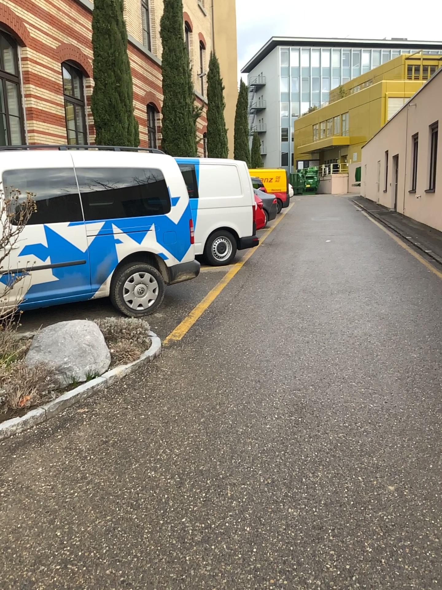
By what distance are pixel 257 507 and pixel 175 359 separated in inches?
79.4

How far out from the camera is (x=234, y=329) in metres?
4.96

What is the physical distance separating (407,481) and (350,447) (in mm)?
396

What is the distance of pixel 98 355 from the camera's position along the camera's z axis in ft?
12.2

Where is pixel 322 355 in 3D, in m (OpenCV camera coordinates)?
(0.89, 0.58, 4.28)

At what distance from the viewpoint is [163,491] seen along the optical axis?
2.47 metres

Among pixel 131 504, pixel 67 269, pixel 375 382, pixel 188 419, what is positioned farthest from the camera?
pixel 67 269

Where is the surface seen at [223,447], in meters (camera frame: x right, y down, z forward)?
(0.02, 0.93, 2.88)

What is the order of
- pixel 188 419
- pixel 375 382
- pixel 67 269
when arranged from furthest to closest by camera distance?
pixel 67 269
pixel 375 382
pixel 188 419

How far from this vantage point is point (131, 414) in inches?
129

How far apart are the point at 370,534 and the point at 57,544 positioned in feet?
4.50

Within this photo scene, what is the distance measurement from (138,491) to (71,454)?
56cm

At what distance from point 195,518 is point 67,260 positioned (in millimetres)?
3266

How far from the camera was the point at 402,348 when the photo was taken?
4426 mm

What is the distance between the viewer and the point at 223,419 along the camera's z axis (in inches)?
126

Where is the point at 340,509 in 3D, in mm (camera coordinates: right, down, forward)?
(573, 1048, 2326)

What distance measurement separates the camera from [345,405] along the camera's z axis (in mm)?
3365

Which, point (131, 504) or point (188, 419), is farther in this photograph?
point (188, 419)

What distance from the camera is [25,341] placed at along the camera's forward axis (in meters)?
3.74

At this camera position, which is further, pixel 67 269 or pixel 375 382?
pixel 67 269

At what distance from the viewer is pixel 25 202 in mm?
3604

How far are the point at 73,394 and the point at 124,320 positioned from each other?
1.30 metres
